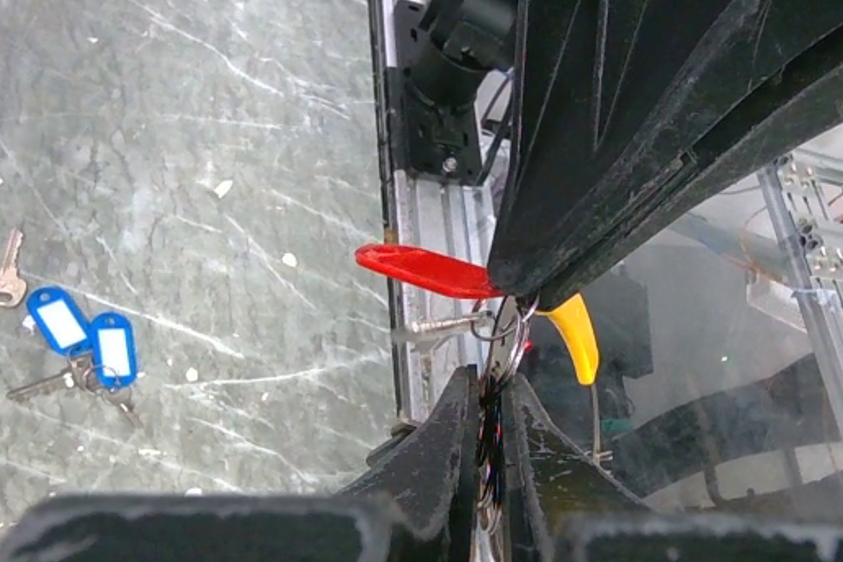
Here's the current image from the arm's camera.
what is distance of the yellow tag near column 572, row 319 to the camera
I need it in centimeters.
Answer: I'd say 20.8 centimeters.
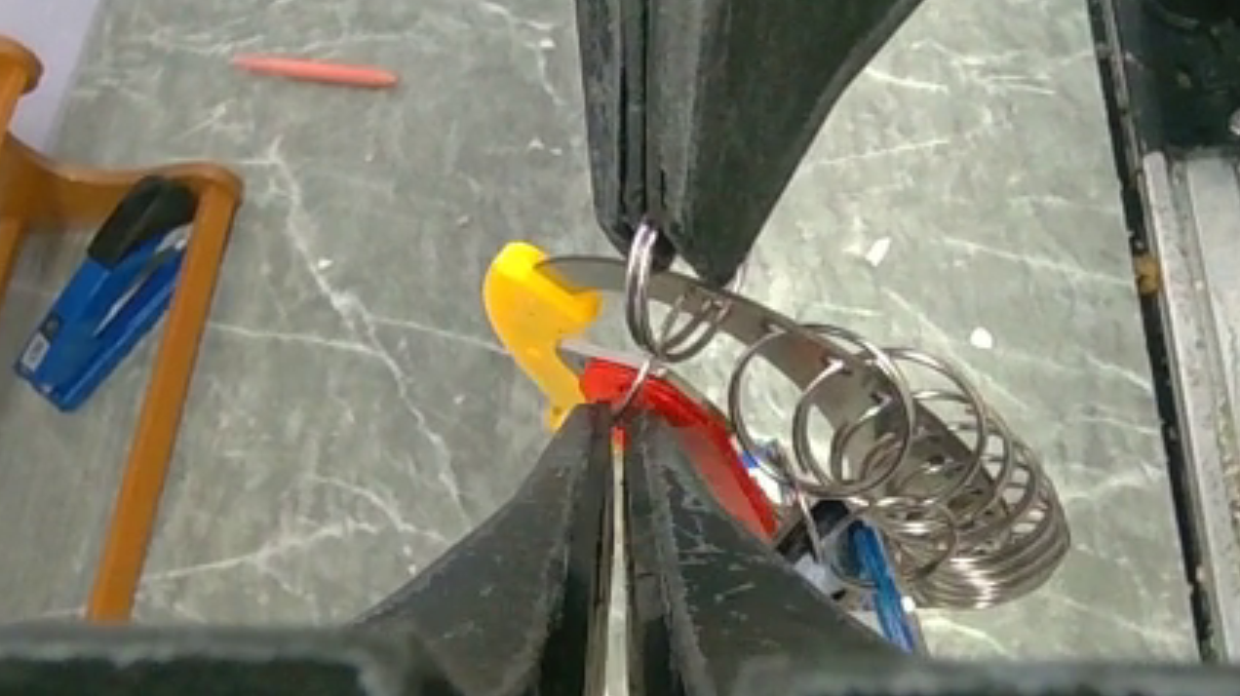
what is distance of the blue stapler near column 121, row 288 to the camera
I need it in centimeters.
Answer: I'd say 69.2 centimeters.
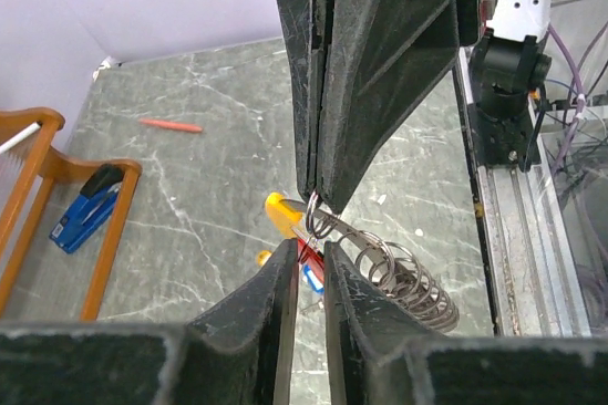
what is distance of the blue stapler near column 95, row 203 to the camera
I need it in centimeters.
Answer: I'd say 68.0 centimeters.
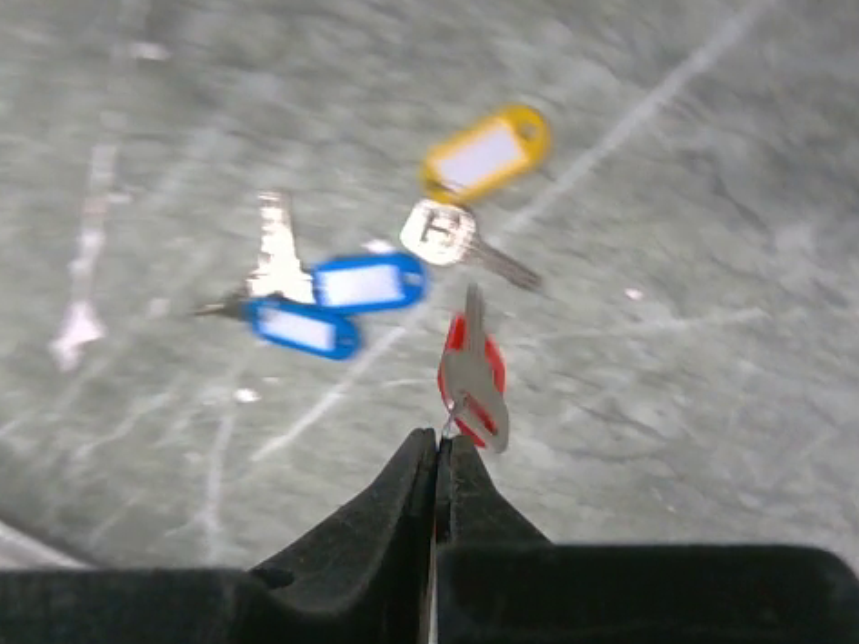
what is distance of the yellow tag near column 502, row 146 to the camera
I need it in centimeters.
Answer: I'd say 25.2 centimeters.
